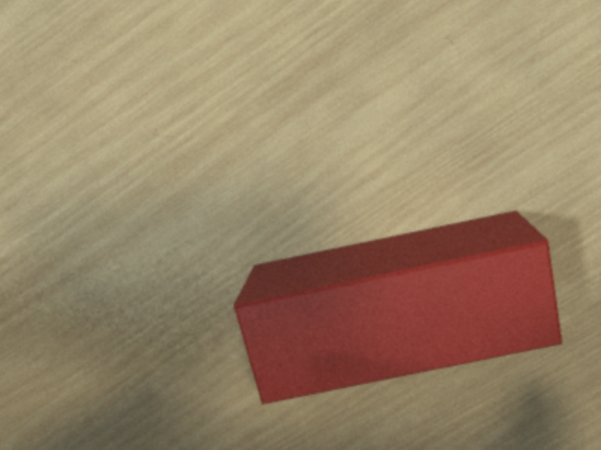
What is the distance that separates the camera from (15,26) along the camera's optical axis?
22.9 centimetres

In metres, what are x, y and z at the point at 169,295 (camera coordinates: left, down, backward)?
(0.044, 0.024, -0.244)

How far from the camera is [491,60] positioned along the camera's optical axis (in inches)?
8.61

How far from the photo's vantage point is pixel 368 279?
193 millimetres

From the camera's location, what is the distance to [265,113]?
228 millimetres

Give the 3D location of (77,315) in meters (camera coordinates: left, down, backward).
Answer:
(0.076, 0.031, -0.249)

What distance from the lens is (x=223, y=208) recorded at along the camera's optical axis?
9.29 inches

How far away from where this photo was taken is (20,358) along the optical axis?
9.99 inches

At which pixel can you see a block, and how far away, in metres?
(398, 306), 0.194 metres

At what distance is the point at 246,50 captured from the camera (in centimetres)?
22.4

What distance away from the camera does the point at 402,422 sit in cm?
24.8
